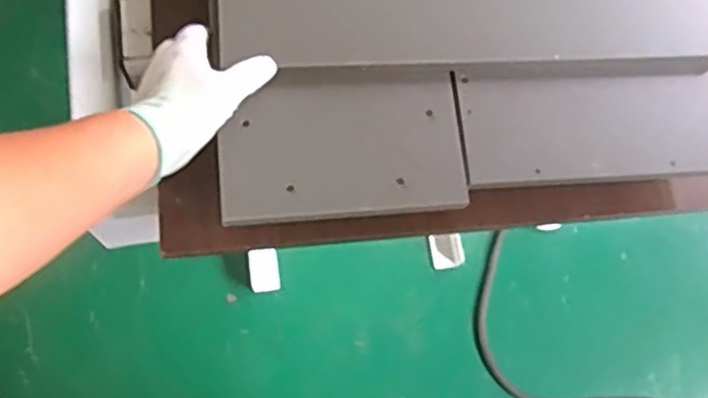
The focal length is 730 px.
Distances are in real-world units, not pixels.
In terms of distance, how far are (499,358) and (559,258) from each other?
251 mm

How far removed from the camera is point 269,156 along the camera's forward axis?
637 millimetres

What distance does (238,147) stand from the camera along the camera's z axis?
0.633 meters

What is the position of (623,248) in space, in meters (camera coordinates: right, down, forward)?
(0.567, 0.105, 1.550)

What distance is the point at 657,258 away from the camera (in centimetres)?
155.5

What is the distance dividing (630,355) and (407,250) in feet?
1.667

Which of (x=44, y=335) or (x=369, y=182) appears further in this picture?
(x=44, y=335)

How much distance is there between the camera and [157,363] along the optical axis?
55.41 inches

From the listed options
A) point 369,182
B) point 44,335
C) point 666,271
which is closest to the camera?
point 369,182

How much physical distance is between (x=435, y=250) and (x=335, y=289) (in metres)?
0.220

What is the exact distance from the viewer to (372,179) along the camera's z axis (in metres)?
0.643

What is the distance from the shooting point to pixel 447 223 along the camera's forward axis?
675 millimetres

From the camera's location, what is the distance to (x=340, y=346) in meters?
1.430

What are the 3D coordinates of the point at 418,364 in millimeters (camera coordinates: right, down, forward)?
(128, 327, 1452)

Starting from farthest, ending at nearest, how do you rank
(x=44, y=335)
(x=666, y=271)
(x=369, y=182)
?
(x=666, y=271), (x=44, y=335), (x=369, y=182)

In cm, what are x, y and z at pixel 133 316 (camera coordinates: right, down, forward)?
(-42.6, 22.6, 141.9)

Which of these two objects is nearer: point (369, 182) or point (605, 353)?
point (369, 182)

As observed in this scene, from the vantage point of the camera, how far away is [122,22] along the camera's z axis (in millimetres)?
739

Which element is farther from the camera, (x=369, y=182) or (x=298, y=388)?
(x=298, y=388)

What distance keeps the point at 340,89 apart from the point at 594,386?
106.5cm

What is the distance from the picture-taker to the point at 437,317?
1.477m

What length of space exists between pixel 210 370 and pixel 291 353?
0.157m

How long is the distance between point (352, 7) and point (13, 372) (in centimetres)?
100.2
